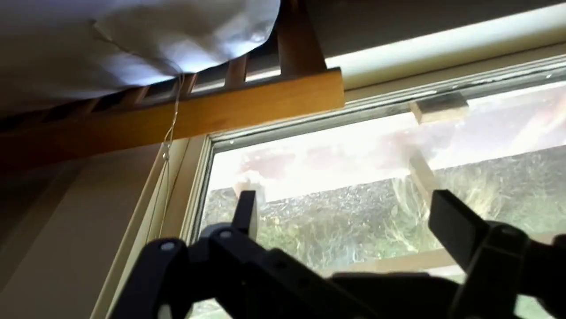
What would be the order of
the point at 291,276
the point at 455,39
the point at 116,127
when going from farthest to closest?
the point at 455,39
the point at 116,127
the point at 291,276

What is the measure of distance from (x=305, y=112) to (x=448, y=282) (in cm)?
42.1

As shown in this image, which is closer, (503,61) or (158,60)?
(158,60)

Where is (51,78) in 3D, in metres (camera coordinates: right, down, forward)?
(-0.399, -0.142, 0.556)

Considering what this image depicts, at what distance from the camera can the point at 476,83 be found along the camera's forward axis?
0.730m

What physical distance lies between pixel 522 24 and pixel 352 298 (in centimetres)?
80.7

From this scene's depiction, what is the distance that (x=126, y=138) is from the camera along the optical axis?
0.518 m

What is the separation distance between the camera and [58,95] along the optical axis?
0.591 m

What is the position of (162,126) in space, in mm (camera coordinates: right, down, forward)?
(-192, -55, 506)

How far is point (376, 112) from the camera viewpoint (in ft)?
2.530

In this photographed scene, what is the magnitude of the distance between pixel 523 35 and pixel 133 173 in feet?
2.677

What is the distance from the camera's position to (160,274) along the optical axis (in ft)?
0.308

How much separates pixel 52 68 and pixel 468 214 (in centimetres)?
63.9

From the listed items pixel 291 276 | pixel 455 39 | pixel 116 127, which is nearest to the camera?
pixel 291 276

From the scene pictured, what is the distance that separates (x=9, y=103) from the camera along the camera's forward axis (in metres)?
0.583

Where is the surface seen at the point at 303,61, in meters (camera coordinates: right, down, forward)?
(0.030, -0.162, 0.528)

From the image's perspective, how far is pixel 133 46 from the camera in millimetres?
519

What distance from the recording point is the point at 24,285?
0.414 metres

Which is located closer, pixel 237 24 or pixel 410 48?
pixel 237 24

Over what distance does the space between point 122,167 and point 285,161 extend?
35.6 centimetres

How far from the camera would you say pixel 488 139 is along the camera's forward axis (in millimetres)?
715

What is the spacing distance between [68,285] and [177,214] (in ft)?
0.597

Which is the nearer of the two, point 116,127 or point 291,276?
point 291,276
